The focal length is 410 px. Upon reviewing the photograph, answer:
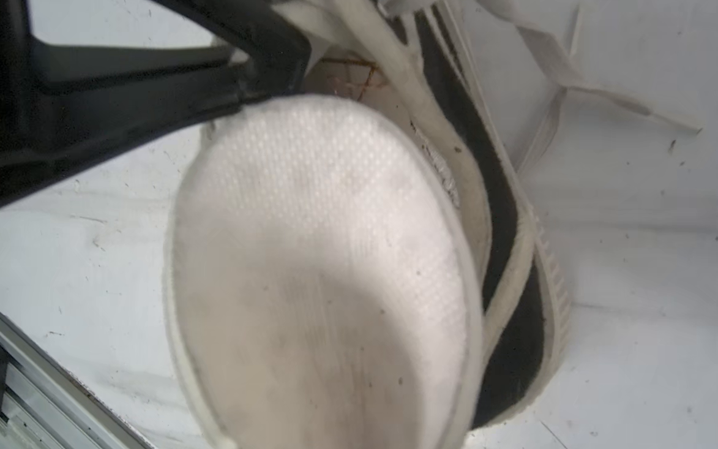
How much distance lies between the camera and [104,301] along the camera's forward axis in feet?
0.953

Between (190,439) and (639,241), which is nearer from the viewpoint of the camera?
(639,241)

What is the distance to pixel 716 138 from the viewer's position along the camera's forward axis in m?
0.153

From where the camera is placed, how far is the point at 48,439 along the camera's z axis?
32.6cm

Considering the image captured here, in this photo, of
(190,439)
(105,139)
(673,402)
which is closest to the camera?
(105,139)

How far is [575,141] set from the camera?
17.1cm

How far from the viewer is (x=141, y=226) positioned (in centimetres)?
27.3

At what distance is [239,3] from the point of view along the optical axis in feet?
0.318

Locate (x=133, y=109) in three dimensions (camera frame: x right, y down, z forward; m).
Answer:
(-0.051, -0.024, 0.098)

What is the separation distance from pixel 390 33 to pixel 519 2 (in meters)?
0.095

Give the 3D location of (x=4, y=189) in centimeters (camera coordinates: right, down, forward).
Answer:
(-7.0, -0.6, 8.4)

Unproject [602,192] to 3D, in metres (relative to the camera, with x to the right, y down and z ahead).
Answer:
(0.098, -0.011, 0.167)

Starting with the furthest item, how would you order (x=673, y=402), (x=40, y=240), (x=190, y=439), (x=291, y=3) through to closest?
(x=40, y=240), (x=190, y=439), (x=673, y=402), (x=291, y=3)

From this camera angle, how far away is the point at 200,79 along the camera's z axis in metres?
0.107

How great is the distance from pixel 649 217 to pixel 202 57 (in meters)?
0.165

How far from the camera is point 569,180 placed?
6.75 inches

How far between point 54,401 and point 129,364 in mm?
98

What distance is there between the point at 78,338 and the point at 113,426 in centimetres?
6.7

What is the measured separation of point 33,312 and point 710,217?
430mm

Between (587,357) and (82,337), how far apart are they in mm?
332

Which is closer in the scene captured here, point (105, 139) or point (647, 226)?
point (105, 139)

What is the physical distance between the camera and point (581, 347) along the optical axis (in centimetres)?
16.9
